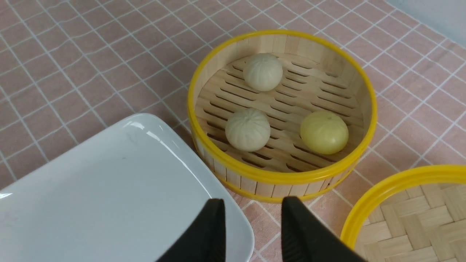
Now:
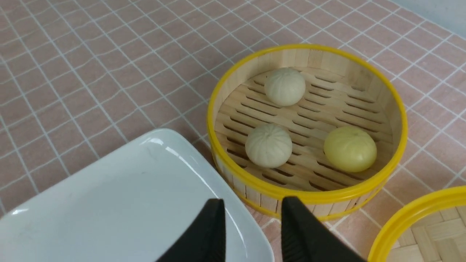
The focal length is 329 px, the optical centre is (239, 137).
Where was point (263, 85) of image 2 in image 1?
[241, 70]
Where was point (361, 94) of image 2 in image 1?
[335, 80]
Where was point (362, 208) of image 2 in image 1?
[335, 188]
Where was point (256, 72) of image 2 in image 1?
[235, 57]
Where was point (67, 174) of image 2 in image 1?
[46, 160]
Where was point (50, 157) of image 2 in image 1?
[27, 143]
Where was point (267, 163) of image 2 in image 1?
[247, 146]
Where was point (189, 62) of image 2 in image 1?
[167, 46]
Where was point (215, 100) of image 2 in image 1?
[195, 85]
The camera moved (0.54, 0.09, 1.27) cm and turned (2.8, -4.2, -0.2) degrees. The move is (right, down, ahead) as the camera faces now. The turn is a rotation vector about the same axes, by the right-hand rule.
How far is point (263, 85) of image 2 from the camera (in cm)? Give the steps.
Same point in image 1: (241, 70)
Lens distortion: small
With the camera's turn undone = (241, 70) rotated by (-2.8, 4.2, 0.2) degrees = (265, 86)
Shift in x = 265 − 263 = 2 px, too small to triangulate
Depth by eye ≈ 45.7 cm
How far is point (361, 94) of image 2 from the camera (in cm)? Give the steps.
Same point in image 1: (335, 80)
Lens distortion: small
With the camera's turn undone = (335, 80) rotated by (-2.8, 4.2, 0.2) degrees = (361, 96)
Shift in y = 96 − 94 = 2 px, too small to triangulate
Depth by eye ≈ 43.3 cm
